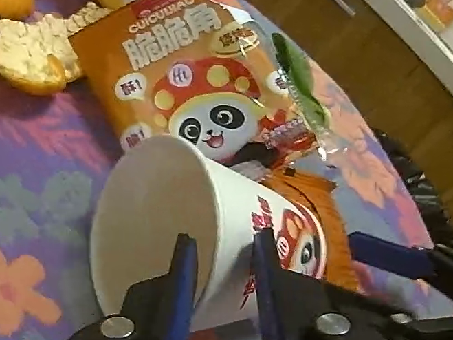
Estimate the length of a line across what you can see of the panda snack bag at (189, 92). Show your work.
True size ≈ 8.1 cm
Endpoints: (117, 133), (267, 50)
Size in pixels = sqrt((267 - 117)^2 + (133 - 50)^2) = 171 px
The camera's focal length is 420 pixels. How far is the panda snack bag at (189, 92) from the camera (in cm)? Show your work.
Depth = focal length * true size / size in pixels = 420 * 8.1 / 171 = 19.9 cm
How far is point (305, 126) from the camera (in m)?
0.203
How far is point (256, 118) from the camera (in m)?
0.196
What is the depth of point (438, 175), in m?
0.937
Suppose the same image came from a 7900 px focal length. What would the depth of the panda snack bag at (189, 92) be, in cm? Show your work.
Depth = focal length * true size / size in pixels = 7900 * 8.1 / 171 = 374.2 cm
